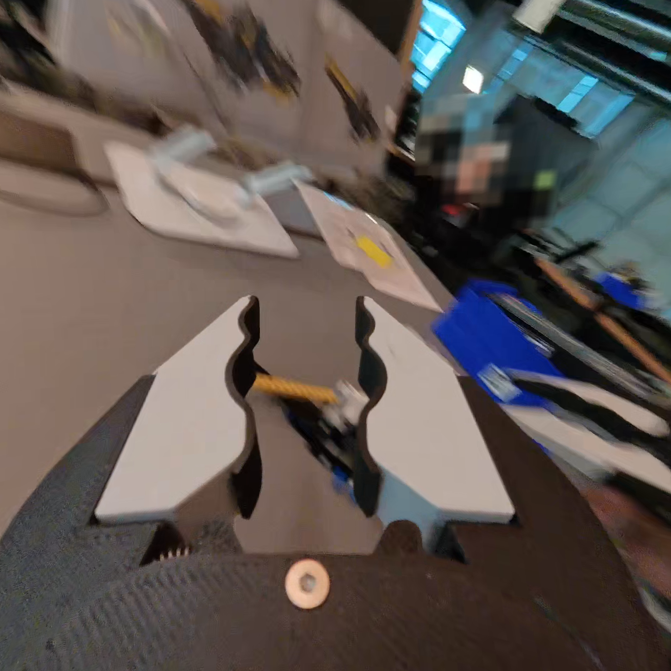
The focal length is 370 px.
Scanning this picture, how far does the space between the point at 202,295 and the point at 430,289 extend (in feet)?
1.742

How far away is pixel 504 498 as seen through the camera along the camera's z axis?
6.8 cm

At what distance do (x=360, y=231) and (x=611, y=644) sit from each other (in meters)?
0.759

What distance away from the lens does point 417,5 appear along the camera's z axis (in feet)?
1.407

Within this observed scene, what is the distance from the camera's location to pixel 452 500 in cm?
6.6

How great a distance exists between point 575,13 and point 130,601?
707.0 cm

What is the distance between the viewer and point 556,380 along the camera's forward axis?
0.923 ft

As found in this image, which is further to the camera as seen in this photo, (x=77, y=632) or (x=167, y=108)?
(x=167, y=108)

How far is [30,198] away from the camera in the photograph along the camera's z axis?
308 millimetres

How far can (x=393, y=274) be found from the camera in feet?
2.293

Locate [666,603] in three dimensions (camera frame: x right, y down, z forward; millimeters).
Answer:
(217, 177, 255)

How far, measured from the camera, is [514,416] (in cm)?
25.4

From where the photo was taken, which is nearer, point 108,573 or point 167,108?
point 108,573

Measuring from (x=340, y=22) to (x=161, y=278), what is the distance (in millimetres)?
295

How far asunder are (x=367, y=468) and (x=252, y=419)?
0.087 ft

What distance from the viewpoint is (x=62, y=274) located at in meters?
0.274

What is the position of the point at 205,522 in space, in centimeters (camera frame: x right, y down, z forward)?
(-2.3, 3.3, 6.4)

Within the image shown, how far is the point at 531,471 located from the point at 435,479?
19 mm

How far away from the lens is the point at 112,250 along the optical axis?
0.323 m

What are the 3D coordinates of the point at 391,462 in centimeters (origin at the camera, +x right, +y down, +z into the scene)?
(1.1, 2.5, 7.2)
